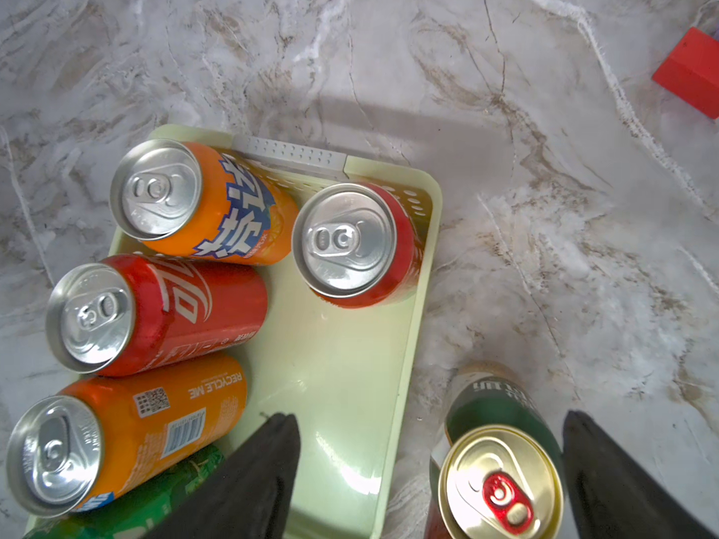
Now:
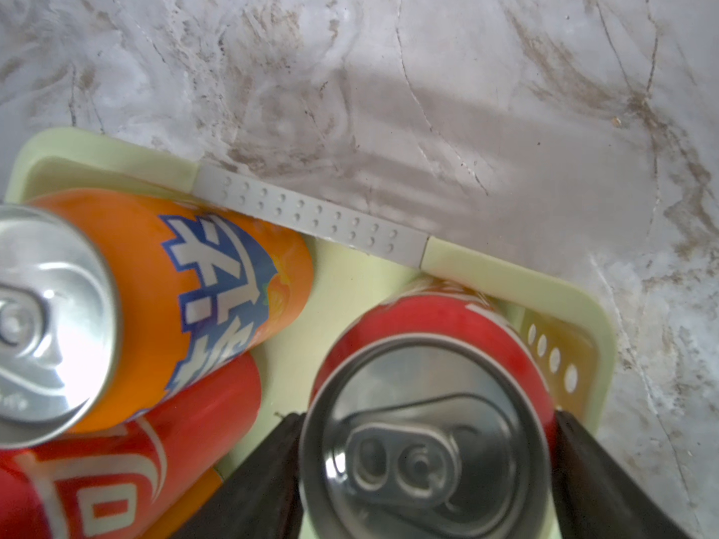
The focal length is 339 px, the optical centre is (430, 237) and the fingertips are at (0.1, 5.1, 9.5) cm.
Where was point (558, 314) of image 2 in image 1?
[412, 184]
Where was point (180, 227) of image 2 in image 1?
[226, 157]
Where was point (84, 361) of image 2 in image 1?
[185, 204]
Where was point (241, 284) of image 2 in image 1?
[255, 195]
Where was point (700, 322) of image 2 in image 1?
[551, 229]
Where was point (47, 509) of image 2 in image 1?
[159, 281]
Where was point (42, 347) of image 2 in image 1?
[167, 200]
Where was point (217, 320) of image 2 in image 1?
[242, 204]
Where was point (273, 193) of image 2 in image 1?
[271, 143]
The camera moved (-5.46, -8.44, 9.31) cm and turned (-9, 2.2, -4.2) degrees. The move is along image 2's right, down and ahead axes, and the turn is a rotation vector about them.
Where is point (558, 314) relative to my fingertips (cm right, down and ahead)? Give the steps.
In image 1: (412, 184)
Lens distortion: small
Without the rotation = (412, 184) rotated by (9, -2.2, 4.2) degrees = (404, 126)
Disparity in y = 126 − 314 = -188 px
Pixels from centre = 126 − 237 = -111 px
Depth = (focal length × move down − pixels from centre × move ahead) / disparity = (339 × (-8.44) − (-111) × 9.31) / (-188) = (-2861.16 − (-1033.41)) / (-188) = -1827.75 / (-188) = 9.7 cm
Right of the camera = (x − centre x) × depth / focal length = (558 − 430) × 9.7 / 339 = 3.7 cm
Down from the camera = (y − centre y) × depth / focal length = (314 − 237) × 9.7 / 339 = 2.2 cm
From the fingertips = (right, down, depth) − fingertips = (3.7, 2.2, 9.7) − (0.1, 5.1, 9.5) = (3.6, -2.9, 0.2) cm
Between the fingers? no
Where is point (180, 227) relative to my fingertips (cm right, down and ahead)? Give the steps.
In image 1: (226, 157)
Lens distortion: small
Without the rotation = (226, 157) rotated by (9, -2.2, 4.2) degrees = (205, 78)
Disparity in y = 78 − 227 = -149 px
Pixels from centre = 78 − 237 = -159 px
Depth = (focal length × move down − pixels from centre × move ahead) / disparity = (339 × (-8.44) − (-159) × 9.31) / (-149) = (-2861.16 − (-1480.29)) / (-149) = -1380.87 / (-149) = 9.3 cm
Right of the camera = (x − centre x) × depth / focal length = (180 − 430) × 9.3 / 339 = -6.9 cm
Down from the camera = (y − centre y) × depth / focal length = (227 − 237) × 9.3 / 339 = -0.3 cm
From the fingertips = (right, down, depth) − fingertips = (-6.9, -0.3, 9.3) − (0.1, 5.1, 9.5) = (-7.0, -5.4, -0.2) cm
Between the fingers? no
